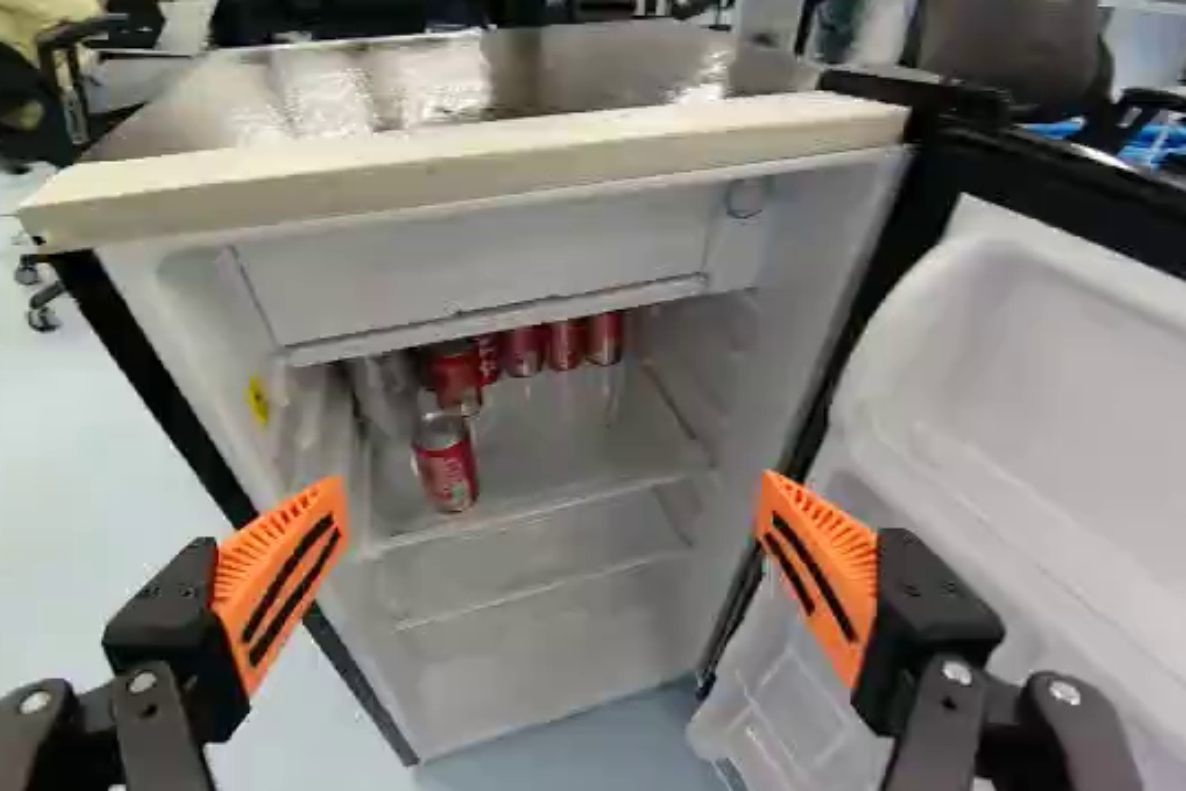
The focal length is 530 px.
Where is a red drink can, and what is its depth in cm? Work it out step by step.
Pixel: (447, 462)
Endpoints: (435, 411), (455, 511)
Span in pixels = √((455 − 435)² + (511 − 411)²) = 102 px
Physical span ≈ 10.7 cm
Depth = focal length × physical span / span in pixels = 530 × 10.7 / 102 = 55.6 cm
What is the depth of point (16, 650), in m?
0.84
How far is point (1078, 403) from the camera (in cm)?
25.1
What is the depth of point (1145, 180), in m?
0.21
